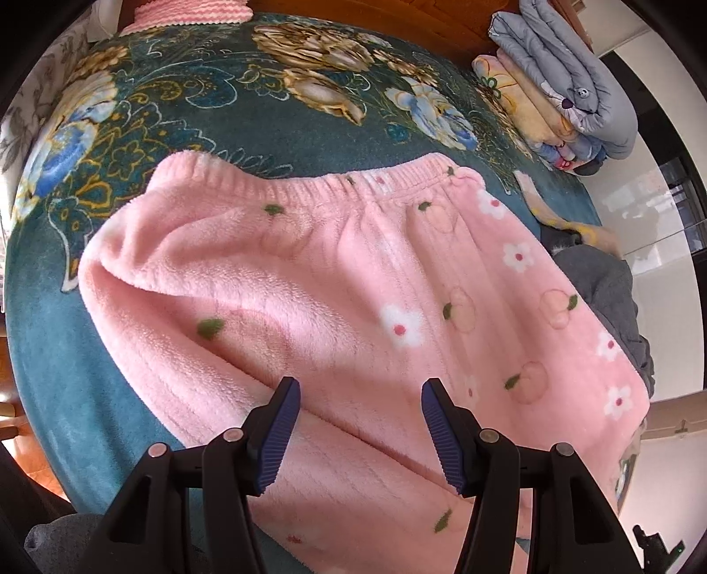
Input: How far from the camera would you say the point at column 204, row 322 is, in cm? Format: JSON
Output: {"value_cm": 11.7}
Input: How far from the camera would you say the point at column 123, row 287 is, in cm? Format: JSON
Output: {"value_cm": 8.8}
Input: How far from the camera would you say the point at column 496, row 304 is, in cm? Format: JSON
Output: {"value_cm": 23.8}
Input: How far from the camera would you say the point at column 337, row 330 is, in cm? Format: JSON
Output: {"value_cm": 14.5}
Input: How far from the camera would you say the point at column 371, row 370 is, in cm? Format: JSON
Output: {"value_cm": 15.4}
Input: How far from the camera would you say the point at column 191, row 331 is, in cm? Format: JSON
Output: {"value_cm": 11.3}
